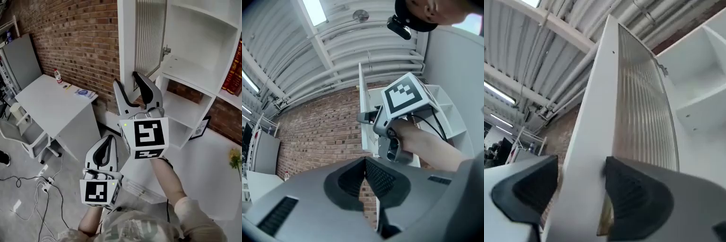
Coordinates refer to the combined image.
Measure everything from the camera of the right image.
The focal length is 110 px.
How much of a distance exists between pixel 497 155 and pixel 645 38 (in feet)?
13.26

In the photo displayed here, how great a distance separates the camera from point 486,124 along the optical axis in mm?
3050

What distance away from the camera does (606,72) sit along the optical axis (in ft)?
0.47

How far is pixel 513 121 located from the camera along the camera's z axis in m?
3.61

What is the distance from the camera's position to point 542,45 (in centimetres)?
137.9

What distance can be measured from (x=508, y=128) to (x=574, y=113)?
3736 millimetres

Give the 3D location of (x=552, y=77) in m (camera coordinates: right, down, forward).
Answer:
(-1.043, -0.882, 2.010)

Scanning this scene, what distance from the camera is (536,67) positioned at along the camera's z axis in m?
1.78

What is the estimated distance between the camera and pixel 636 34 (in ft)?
2.89

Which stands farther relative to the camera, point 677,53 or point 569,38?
point 569,38

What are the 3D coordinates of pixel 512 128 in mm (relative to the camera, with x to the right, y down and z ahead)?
(-3601, 414, 3628)

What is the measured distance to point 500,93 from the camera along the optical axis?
2.07 metres

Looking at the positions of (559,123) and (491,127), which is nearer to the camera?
(559,123)

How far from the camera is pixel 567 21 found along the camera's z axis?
106.6 cm

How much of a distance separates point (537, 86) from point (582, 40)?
72.05 inches

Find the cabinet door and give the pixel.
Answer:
[617, 101]

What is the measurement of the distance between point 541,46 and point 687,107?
6.596ft

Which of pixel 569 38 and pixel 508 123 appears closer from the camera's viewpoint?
pixel 569 38
